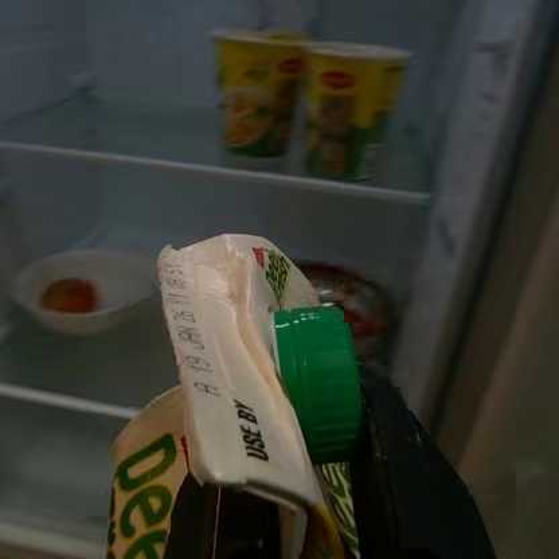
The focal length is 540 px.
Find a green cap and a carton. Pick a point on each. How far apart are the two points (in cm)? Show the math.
Green cap: at (316, 378), depth ≈ 8.2 cm
Carton: at (217, 489), depth ≈ 6.8 cm
Offset across the image ≈ 1.8 cm
Depth offset = 8.2 - 6.8 = 1.4 cm
Total distance = √(offset across the image² + depth offset²) = √(1.8² + 1.4²) = 2.3 cm
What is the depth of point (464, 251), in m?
0.356
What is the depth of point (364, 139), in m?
0.445
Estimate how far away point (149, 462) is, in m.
0.121
